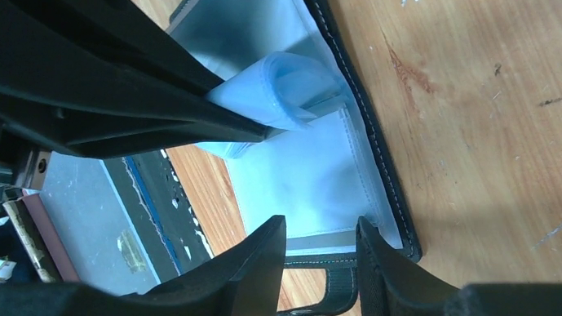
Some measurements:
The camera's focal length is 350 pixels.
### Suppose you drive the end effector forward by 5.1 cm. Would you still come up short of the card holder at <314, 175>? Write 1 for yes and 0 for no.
0

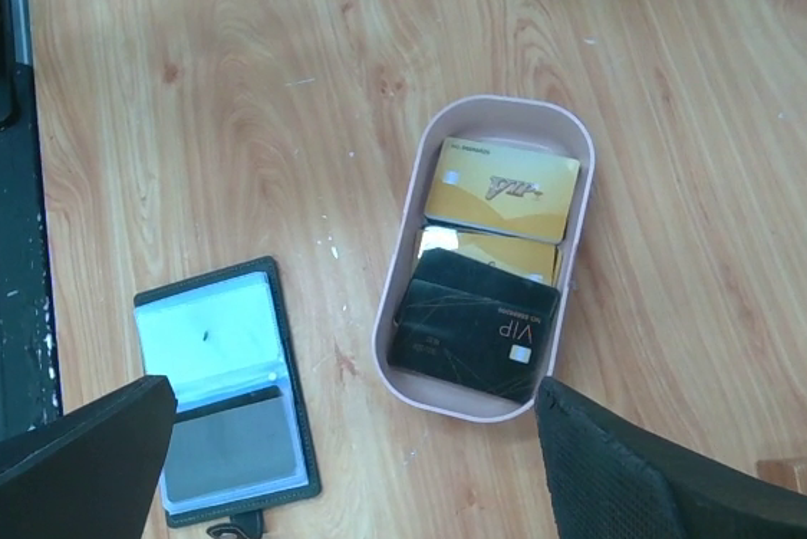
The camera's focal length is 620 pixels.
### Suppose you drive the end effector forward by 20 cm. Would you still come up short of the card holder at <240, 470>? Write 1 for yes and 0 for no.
0

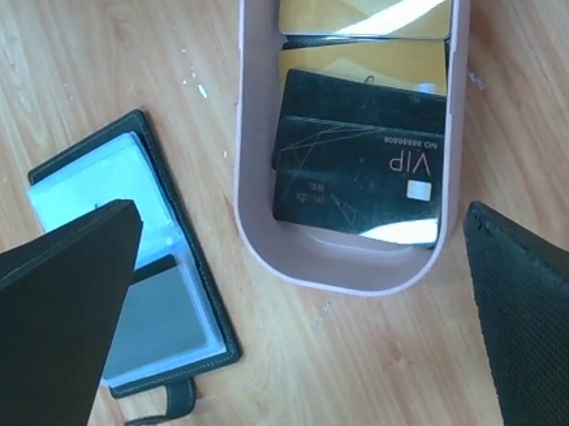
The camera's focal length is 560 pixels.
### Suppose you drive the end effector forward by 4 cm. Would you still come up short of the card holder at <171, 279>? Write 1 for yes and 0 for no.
1

